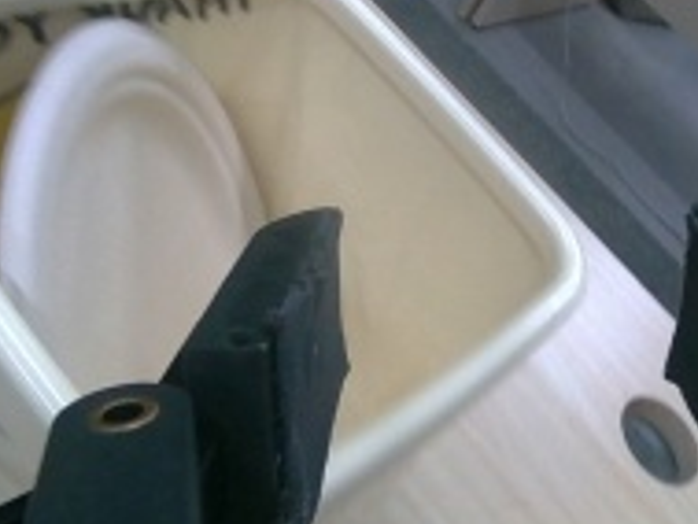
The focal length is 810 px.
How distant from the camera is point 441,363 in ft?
0.944

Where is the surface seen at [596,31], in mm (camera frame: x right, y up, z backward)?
(657, 613, -2038)

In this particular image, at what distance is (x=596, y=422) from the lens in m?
0.398

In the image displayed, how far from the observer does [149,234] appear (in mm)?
261

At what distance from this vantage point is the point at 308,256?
90 mm

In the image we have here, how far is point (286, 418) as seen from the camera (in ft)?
0.245

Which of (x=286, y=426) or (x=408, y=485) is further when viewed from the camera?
(x=408, y=485)

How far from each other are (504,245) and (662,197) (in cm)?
157.9

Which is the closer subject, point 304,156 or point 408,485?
point 304,156

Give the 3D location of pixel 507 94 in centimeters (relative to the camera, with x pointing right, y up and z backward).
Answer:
(34.5, 36.4, -169.4)

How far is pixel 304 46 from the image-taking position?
0.946 feet

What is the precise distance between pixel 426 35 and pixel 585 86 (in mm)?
429

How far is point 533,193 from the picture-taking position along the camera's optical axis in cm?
24.8

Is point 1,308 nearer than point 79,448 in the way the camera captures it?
No

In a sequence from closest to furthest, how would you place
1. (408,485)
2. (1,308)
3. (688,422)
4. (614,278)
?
(1,308) < (408,485) < (688,422) < (614,278)

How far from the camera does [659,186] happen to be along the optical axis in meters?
1.715

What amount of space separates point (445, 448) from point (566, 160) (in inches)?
54.08

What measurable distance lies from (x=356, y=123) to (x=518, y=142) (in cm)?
138.1

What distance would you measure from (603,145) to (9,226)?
1692 mm

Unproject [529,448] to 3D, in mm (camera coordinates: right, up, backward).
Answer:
(85, -87, -374)

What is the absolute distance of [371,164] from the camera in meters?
0.287

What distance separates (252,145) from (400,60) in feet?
0.275

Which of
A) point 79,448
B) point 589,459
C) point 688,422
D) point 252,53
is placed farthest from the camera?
point 688,422
